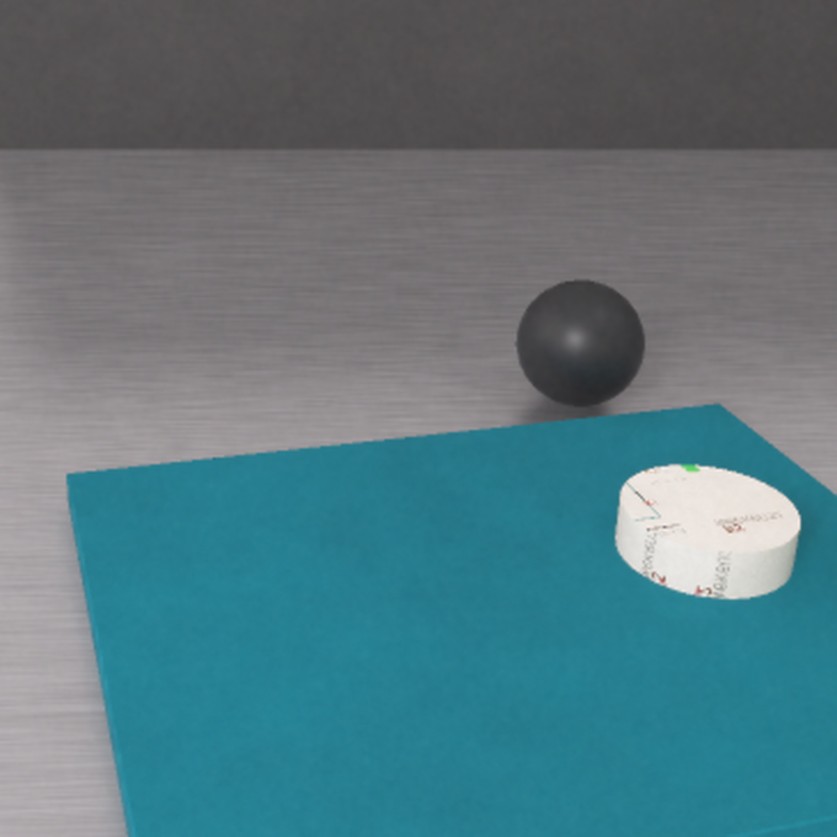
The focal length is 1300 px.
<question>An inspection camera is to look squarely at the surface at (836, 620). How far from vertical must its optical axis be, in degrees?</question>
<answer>0</answer>
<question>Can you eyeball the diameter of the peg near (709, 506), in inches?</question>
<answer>1.6</answer>
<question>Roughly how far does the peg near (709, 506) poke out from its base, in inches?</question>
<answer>0.5</answer>
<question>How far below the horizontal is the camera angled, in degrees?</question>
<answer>26</answer>
